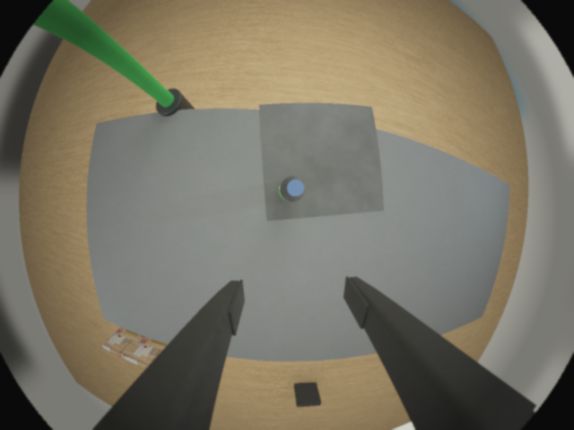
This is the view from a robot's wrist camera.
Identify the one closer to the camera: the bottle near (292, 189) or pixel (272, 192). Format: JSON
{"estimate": "bottle near (292, 189)"}
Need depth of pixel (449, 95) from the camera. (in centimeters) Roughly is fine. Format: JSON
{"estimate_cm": 133}
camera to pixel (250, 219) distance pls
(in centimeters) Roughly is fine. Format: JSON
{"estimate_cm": 51}
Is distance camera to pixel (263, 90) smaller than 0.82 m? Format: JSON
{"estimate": false}
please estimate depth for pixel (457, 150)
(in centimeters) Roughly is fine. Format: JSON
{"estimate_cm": 139}
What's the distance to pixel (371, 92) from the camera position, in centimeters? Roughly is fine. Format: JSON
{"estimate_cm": 128}
